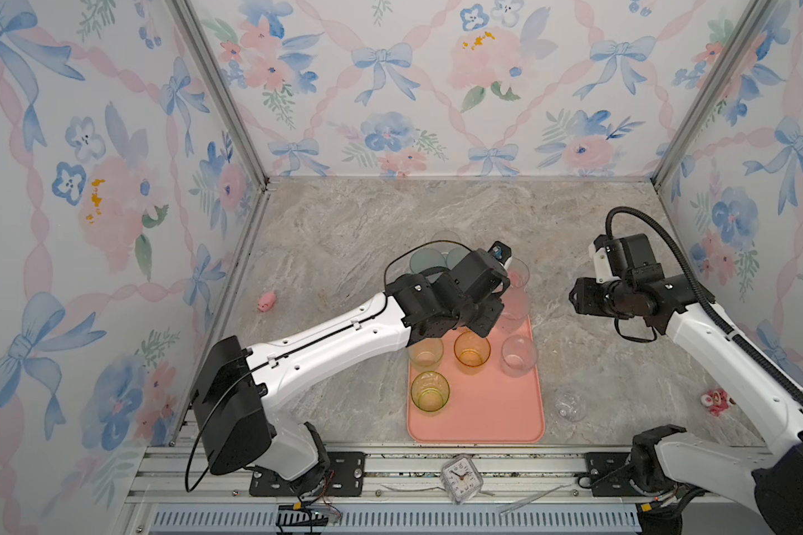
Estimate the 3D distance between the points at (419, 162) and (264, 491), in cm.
86.8
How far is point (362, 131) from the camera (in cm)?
116.2
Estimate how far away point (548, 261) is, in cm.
106.9
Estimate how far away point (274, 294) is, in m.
0.988
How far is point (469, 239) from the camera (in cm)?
111.2
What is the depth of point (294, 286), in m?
1.010
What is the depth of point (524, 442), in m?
0.793
